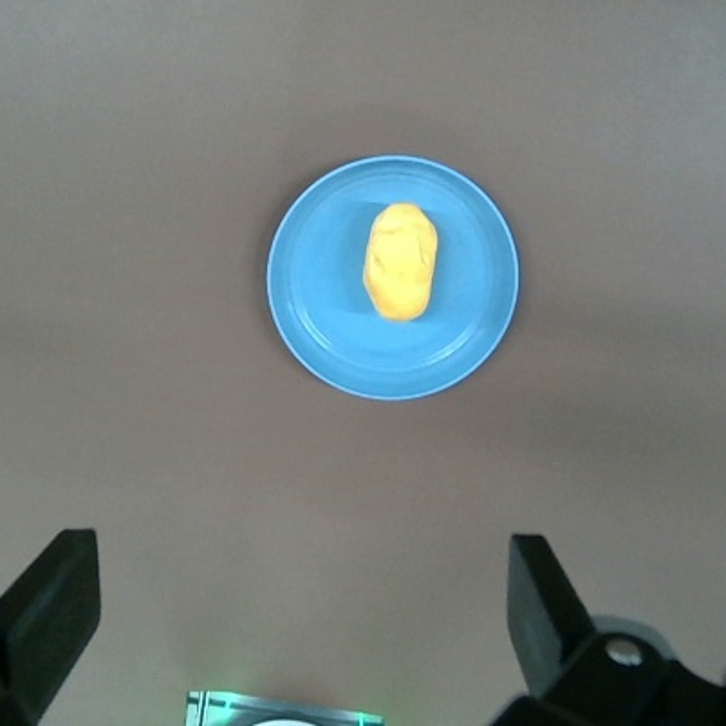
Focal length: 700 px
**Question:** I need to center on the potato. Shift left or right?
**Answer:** right

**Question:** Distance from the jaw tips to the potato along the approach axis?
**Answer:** about 35 cm

